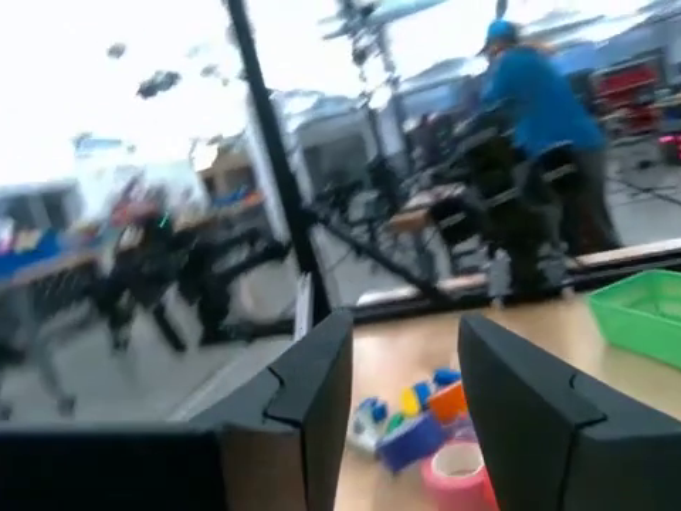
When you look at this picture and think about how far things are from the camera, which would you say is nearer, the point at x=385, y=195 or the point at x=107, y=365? point at x=385, y=195
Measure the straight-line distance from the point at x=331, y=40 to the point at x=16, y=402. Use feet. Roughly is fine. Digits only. 11
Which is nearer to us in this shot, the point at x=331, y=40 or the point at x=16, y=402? point at x=16, y=402
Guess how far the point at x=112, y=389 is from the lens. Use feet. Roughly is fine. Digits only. 10
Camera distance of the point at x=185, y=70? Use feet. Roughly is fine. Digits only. 12
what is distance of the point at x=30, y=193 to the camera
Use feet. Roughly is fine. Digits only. 11
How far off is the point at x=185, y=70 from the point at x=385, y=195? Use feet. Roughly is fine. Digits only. 8
